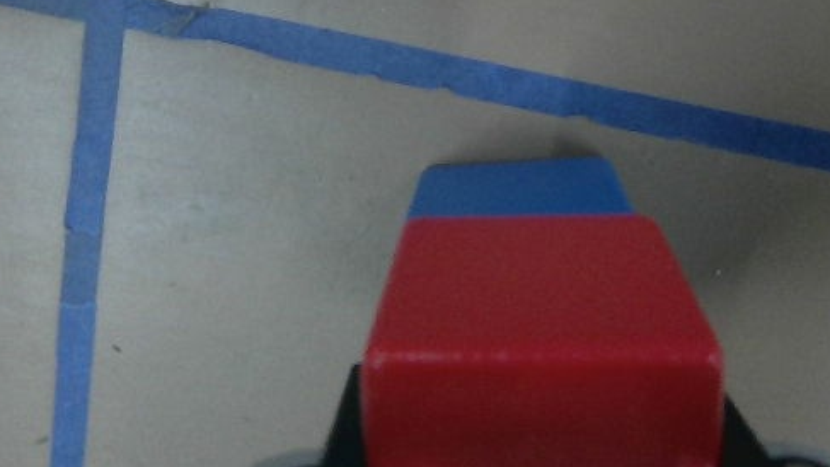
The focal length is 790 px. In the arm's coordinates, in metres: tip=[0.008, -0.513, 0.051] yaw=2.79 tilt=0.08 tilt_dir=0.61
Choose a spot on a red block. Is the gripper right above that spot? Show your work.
Red block: at (541, 372)
Going straight down, the gripper lands at: (520, 298)
Offset right in the picture ≈ 0.002 m
Offset up in the picture ≈ 0.027 m, ignoring height (the point only appears below the landing spot because of the viewpoint)
Picture right, in the arm's axes = (cos(yaw), sin(yaw)) = (cos(2.79), sin(2.79)) = (-0.939, 0.344)
Picture up, in the arm's axes = (-sin(yaw), cos(yaw)) = (-0.344, -0.939)
Move = offset right × picture right + offset up × picture up = 0.002 × (-0.939, 0.344) + 0.027 × (-0.344, -0.939) = (-0.011, -0.025) m
New position = tip + move = (0.008, -0.513) + (-0.011, -0.025) = (-0.003, -0.538) m
Length of the move = √((-0.011)² + (-0.025)²) = 0.027 m
Lined up (within 0.02 m)? 0.027 ≥ 0.02, so no
